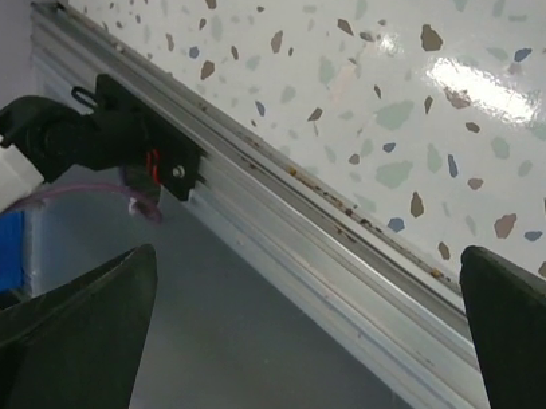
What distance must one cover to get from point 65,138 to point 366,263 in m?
0.311

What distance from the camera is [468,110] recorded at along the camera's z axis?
34.0cm

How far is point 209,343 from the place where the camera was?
63.4 cm

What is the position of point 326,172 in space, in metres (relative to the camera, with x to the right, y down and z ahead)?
(0.046, -0.027, 0.444)

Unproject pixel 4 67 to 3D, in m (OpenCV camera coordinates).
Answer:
(-0.380, -0.195, 0.768)

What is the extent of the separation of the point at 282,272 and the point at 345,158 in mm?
141

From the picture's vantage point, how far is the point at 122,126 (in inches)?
22.67

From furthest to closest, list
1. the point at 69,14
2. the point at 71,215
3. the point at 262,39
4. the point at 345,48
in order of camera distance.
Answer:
the point at 71,215 → the point at 69,14 → the point at 262,39 → the point at 345,48

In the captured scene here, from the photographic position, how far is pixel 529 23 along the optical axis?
0.983ft

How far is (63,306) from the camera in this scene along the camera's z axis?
98 millimetres

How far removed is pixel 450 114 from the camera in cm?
35.1

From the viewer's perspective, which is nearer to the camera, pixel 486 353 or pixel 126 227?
pixel 486 353

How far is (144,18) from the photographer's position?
57.7 cm

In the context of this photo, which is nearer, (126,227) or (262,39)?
(262,39)

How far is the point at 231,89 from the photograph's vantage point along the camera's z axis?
503 millimetres

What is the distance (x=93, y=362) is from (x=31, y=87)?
79.5 cm

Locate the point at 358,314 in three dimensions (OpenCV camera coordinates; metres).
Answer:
(0.074, 0.094, 0.453)

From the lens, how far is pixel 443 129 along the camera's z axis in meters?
0.357

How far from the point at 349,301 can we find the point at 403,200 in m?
0.111

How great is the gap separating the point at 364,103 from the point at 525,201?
13.9 cm

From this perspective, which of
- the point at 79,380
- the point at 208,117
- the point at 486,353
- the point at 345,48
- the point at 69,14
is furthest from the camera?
the point at 69,14

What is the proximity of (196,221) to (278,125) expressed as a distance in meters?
0.176

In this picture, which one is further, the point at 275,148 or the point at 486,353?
the point at 275,148
